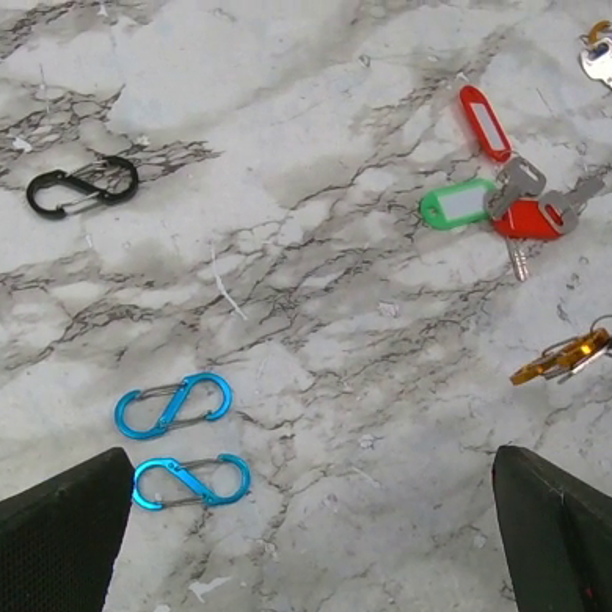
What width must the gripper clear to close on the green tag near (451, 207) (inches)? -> 0.9 in
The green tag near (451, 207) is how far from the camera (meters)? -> 0.330 m
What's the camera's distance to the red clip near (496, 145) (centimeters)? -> 34.4 cm
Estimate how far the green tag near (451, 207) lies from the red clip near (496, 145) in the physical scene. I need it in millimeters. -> 51 mm
